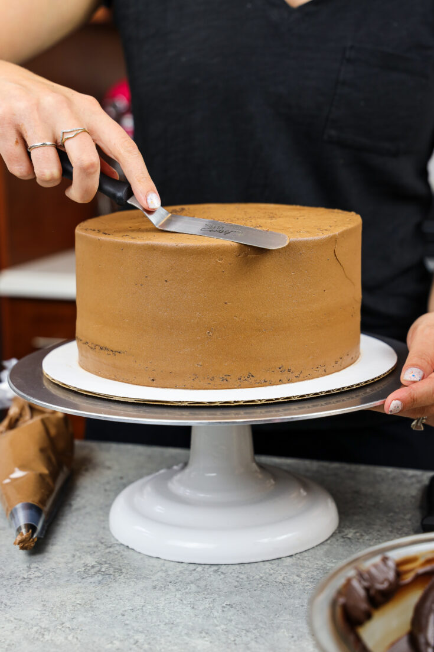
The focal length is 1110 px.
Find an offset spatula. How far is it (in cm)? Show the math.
Location: (182, 221)
Edge pixels: (63, 172), (284, 245)
Span in pixels = sqrt((284 - 63)^2 + (245 - 172)^2) = 233 px
Physical span ≈ 17.5 cm
Distance from the camera = focal length * physical span / span in pixels = 1110 * 17.5 / 233 = 83.4 cm
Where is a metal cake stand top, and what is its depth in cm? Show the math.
Location: (195, 415)
Edge pixels: (12, 389), (384, 399)
Span in pixels = sqrt((384 - 12)^2 + (399 - 389)^2) = 372 px
Physical span ≈ 26.5 cm
Distance from the camera = focal length * physical span / span in pixels = 1110 * 26.5 / 372 = 79.1 cm
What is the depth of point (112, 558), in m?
0.84
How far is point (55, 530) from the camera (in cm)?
88.3
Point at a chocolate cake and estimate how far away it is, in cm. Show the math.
Location: (218, 299)
Edge pixels: (77, 305), (359, 293)
Span in pixels = sqrt((359 - 77)^2 + (305 - 293)^2) = 282 px
Physical span ≈ 20.9 cm
Distance from the camera = focal length * physical span / span in pixels = 1110 * 20.9 / 282 = 82.3 cm
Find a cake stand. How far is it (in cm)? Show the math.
Location: (214, 474)
Edge pixels: (9, 383), (328, 494)
Span in pixels = sqrt((328 - 9)^2 + (494 - 383)^2) = 338 px
Physical span ≈ 26.2 cm
Distance from the camera = focal length * physical span / span in pixels = 1110 * 26.2 / 338 = 86.0 cm
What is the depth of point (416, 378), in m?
0.81
